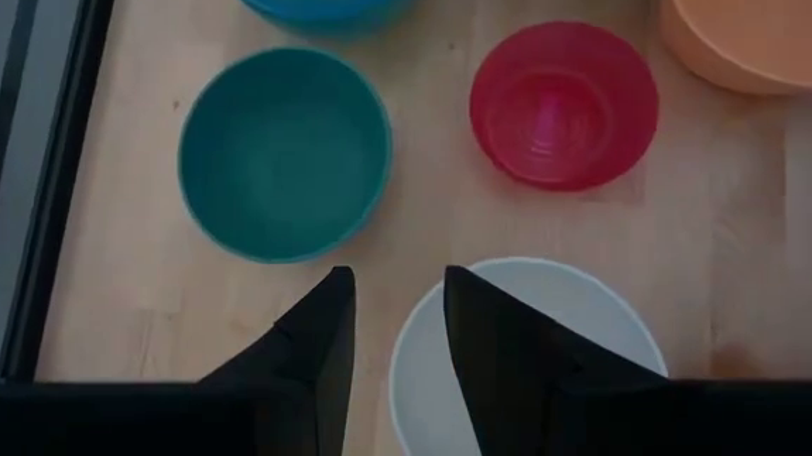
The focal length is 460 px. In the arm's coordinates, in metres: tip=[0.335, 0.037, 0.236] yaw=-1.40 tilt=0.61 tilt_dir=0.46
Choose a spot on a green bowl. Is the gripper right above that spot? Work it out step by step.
Green bowl: at (285, 136)
Going straight down, the gripper lands at: (441, 304)
Gap right in the picture ≈ -0.117 m
Gap up in the picture ≈ 0.132 m
Picture right, in the arm's axes = (cos(yaw), sin(yaw)) = (cos(-1.40), sin(-1.40)) = (0.170, -0.985)
Picture up, in the arm's axes = (-sin(yaw), cos(yaw)) = (0.985, 0.170)
Move = gap right * picture right + gap up * picture up = -0.117 * (0.170, -0.985) + 0.132 * (0.985, 0.170) = (0.110, 0.138) m
Goal = tip + move = (0.335, 0.037) + (0.110, 0.138) = (0.445, 0.175) m
Distance to move = sqrt(0.110^2 + 0.138^2) = 0.176 m
Lined up (within 0.02 m)? 0.176 >= 0.02, so no
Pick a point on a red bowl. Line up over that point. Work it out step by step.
Red bowl: at (565, 93)
Going straight down, the gripper lands at: (441, 304)
Gap right in the picture ≈ 0.100 m
Gap up in the picture ≈ 0.153 m
Picture right, in the arm's axes = (cos(yaw), sin(yaw)) = (cos(-1.40), sin(-1.40)) = (0.170, -0.985)
Picture up, in the arm's axes = (-sin(yaw), cos(yaw)) = (0.985, 0.170)
Move = gap right * picture right + gap up * picture up = 0.100 * (0.170, -0.985) + 0.153 * (0.985, 0.170) = (0.168, -0.072) m
Goal = tip + move = (0.335, 0.037) + (0.168, -0.072) = (0.503, -0.035) m
Distance to move = sqrt(0.168^2 + (-0.072)^2) = 0.183 m
Lined up already (within 0.02 m)? 0.183 >= 0.02, so no
